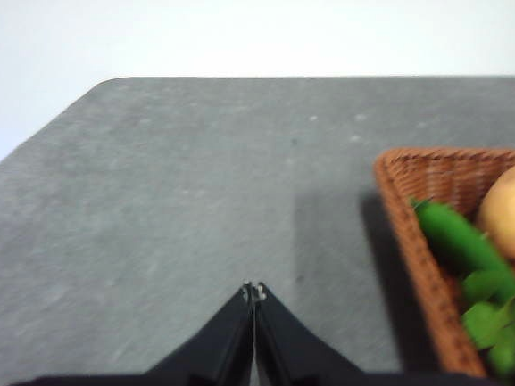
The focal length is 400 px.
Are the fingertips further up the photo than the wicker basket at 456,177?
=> No.
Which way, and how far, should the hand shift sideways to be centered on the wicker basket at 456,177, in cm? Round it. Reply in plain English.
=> The left/right displacement of the wicker basket at 456,177 relative to the tool tip is 17 centimeters to the right.
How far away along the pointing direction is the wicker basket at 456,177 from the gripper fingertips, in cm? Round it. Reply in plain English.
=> The approach-axis offset between the TCP and the wicker basket at 456,177 is 22 centimeters.
